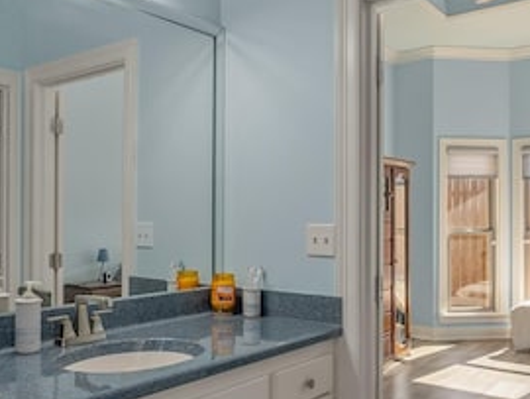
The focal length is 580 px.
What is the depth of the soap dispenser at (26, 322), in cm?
163.2
